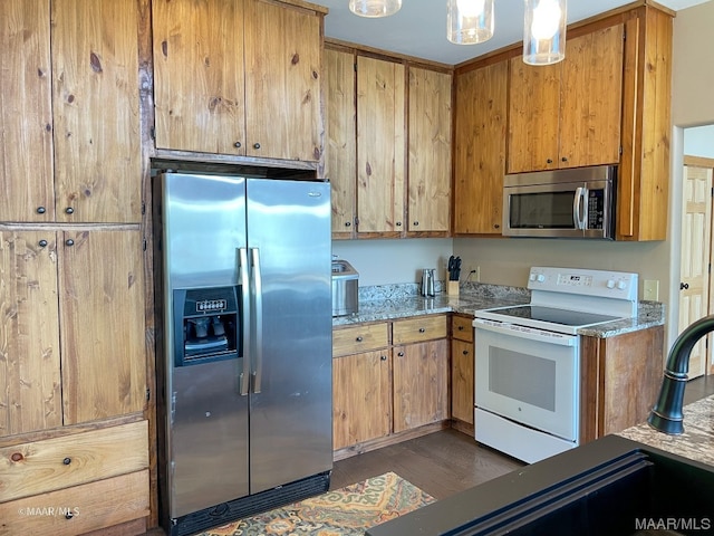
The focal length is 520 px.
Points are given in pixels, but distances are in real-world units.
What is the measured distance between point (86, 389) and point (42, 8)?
5.35ft

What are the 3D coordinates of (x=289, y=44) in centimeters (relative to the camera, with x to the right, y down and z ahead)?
(-36, -120, 280)

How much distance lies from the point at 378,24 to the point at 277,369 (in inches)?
82.9

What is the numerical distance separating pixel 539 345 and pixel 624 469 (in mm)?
2067

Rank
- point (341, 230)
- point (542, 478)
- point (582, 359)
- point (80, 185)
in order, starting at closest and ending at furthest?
point (542, 478) → point (80, 185) → point (582, 359) → point (341, 230)

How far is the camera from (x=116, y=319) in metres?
2.39

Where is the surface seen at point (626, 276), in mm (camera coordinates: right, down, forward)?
(1644, 51, 3184)

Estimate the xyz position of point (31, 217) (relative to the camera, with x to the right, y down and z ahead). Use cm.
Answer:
(-137, -21, 219)

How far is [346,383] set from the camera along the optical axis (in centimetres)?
321

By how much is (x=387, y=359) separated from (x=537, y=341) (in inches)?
36.7

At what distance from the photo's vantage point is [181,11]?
97.7 inches

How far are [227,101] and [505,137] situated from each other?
1.96m

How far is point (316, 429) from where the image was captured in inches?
112

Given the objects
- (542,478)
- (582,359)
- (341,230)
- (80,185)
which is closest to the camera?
(542,478)

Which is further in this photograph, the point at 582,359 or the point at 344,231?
the point at 344,231

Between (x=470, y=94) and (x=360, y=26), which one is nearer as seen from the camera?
(x=360, y=26)

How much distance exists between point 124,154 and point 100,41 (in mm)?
491

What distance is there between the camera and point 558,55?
62.2 inches

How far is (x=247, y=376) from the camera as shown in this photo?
2.57 metres

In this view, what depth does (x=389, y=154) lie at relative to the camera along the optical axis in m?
3.67

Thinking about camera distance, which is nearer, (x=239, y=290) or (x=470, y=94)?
(x=239, y=290)

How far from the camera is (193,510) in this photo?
8.15ft

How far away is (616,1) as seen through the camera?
2826 millimetres
